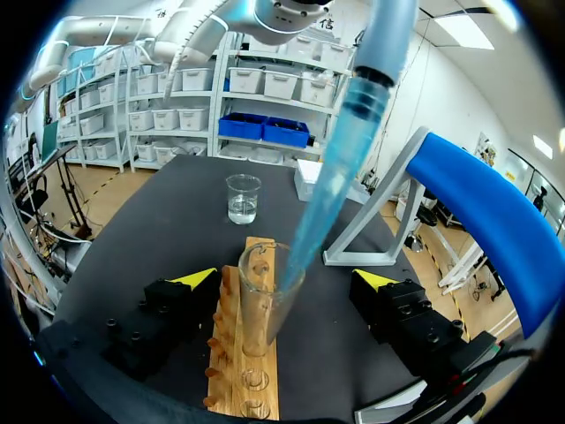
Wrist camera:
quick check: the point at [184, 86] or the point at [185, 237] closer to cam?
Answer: point at [185, 237]
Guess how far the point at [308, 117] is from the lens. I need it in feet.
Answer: 6.7
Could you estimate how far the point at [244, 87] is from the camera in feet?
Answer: 4.5
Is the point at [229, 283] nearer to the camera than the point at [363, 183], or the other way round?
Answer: point at [229, 283]
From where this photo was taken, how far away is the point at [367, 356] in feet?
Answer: 0.6
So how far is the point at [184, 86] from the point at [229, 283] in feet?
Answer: 6.3
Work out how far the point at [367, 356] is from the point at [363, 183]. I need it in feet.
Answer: 8.5
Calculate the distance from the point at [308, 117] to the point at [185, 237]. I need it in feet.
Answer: 6.9
